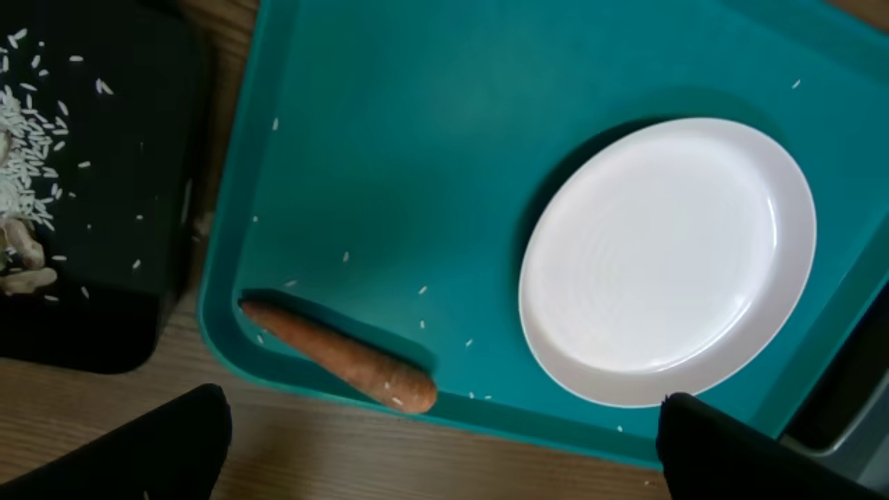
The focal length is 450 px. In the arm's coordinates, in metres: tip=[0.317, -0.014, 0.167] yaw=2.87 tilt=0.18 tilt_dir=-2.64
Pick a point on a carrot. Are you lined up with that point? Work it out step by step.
Carrot: pixel (341, 357)
Where the gripper would land: (404, 213)
Gap right in the image ~ -0.041 m
Gap up in the image ~ -0.082 m
Image right, in the arm's axes = (cos(yaw), sin(yaw)) = (cos(2.87), sin(2.87)) = (-0.963, 0.268)
Image up, in the arm's axes = (-sin(yaw), cos(yaw)) = (-0.268, -0.963)
Move = gap right * image right + gap up * image up = -0.041 * (-0.963, 0.268) + (-0.082) * (-0.268, -0.963) = (0.061, 0.068) m
New position = tip + move = (0.317, -0.014) + (0.061, 0.068) = (0.378, 0.054) m
Distance to move = sqrt(0.061**2 + 0.068**2) = 0.091 m
Lined up (within 0.02 m)? 0.091 >= 0.02, so no
